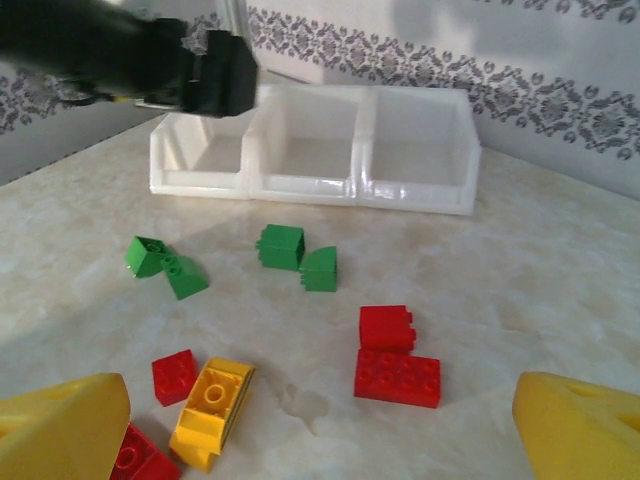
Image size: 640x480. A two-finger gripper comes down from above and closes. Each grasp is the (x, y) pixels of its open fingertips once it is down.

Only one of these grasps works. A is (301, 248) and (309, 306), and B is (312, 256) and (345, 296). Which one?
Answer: B

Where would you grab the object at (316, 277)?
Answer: [[288, 286], [351, 275]]

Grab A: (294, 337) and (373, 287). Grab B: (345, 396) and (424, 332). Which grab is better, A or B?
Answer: B

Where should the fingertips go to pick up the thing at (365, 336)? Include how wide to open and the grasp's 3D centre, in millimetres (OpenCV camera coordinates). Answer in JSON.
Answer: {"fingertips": [[345, 346], [452, 372]], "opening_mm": 86, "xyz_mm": [62, 93, 316]}

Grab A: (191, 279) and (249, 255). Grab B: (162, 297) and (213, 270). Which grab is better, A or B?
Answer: B

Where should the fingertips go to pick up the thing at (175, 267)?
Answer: [[160, 290], [210, 267]]

